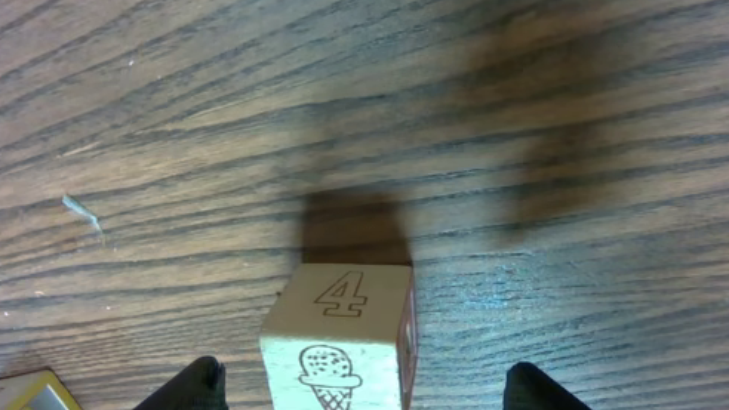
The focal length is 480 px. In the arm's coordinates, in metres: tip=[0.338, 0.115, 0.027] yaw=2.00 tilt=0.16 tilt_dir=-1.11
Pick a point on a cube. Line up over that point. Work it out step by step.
Cube: at (338, 345)
Spot straight below the gripper: (378, 373)
Error right in the picture: about -0.009 m
Error up in the picture: about 0.005 m
Picture right, in the arm's axes = (cos(yaw), sin(yaw)) = (cos(2.00), sin(2.00)) = (-0.416, 0.909)
Picture up, in the arm's axes = (-sin(yaw), cos(yaw)) = (-0.909, -0.416)
Move = error right * picture right + error up * picture up = -0.009 * (-0.416, 0.909) + 0.005 * (-0.909, -0.416) = (-0.001, -0.010) m
Target = tip + move = (0.338, 0.115) + (-0.001, -0.010) = (0.337, 0.105) m
Distance to move = sqrt((-0.001)^2 + (-0.010)^2) = 0.010 m
Lined up before moving (within 0.02 m)? 0.010 < 0.02, so yes
